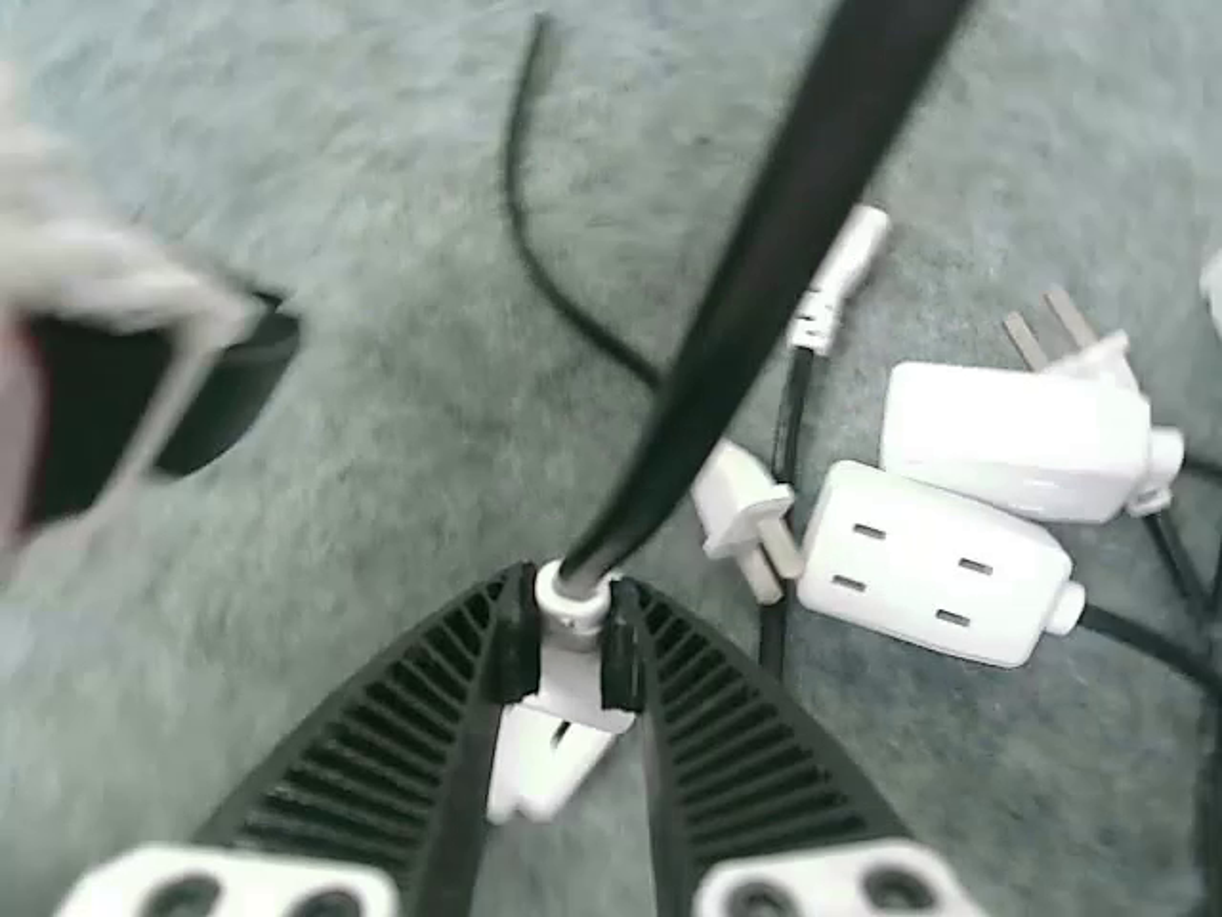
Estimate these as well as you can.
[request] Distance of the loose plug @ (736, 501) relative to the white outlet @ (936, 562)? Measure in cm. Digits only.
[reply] 4.3
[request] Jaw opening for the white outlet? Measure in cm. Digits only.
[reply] 3.3
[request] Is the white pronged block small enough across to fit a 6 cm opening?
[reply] yes
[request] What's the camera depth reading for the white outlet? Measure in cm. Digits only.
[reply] 18.0
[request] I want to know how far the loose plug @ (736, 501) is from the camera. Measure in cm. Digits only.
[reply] 19.3
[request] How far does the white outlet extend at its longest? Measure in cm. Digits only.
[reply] 5.7
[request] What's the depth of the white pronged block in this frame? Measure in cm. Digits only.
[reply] 18.1
